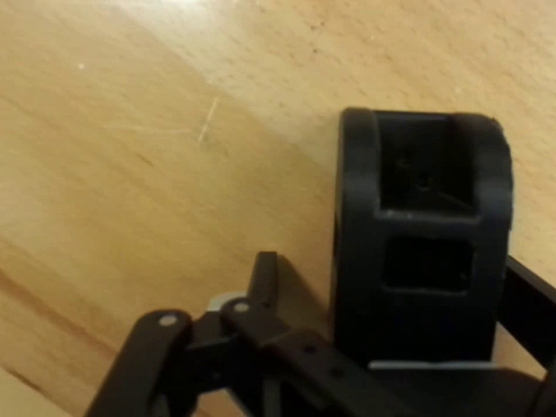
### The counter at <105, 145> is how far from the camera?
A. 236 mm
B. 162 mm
B. 162 mm

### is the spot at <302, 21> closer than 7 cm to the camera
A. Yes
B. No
B. No

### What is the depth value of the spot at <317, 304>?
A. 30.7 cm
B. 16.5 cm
B. 16.5 cm

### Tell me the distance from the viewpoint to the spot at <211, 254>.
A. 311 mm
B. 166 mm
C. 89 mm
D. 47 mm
B. 166 mm

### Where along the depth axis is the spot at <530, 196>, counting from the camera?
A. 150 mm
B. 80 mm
A. 150 mm

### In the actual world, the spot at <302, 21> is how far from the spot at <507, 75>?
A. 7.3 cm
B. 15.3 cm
A. 7.3 cm

